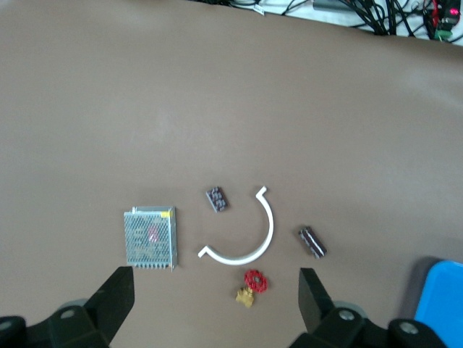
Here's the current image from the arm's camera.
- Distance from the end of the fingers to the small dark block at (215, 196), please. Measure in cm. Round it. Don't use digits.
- Forty-two centimetres.
